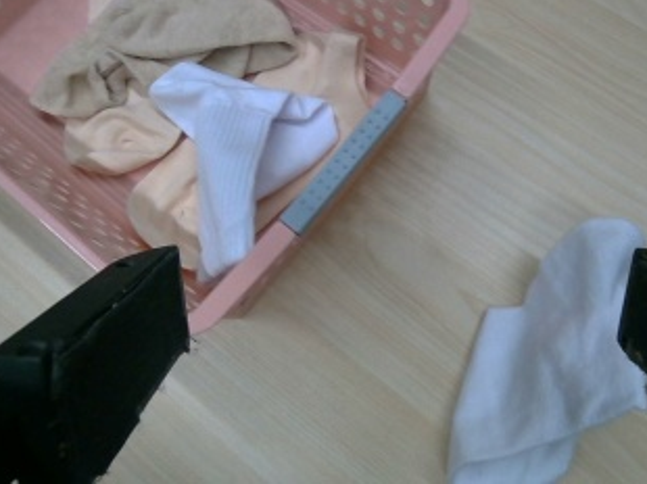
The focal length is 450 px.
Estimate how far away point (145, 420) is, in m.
0.256
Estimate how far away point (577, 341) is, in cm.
21.0
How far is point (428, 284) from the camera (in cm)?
26.9
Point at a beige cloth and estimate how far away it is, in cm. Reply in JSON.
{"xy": [218, 26], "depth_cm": 28.0}
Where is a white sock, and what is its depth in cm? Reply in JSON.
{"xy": [556, 380], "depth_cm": 21.2}
